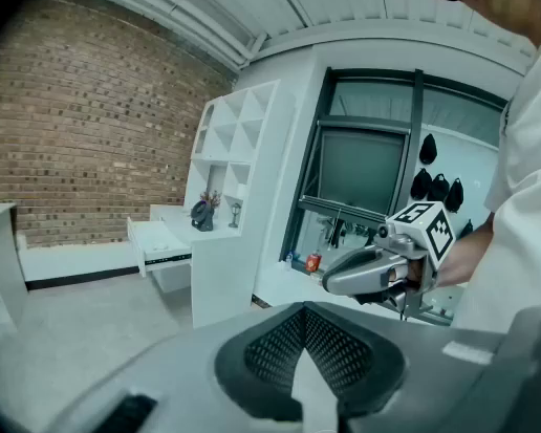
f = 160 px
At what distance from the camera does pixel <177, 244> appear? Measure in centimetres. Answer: Its depth is about 102.9 cm.
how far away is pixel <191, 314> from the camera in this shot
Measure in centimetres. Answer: 119.7 cm or so.
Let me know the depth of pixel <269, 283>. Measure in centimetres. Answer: Approximately 133.6 cm.
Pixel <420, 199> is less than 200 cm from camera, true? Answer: Yes.
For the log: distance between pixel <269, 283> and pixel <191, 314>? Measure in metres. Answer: The distance is about 0.751 m.
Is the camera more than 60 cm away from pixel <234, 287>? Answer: Yes.
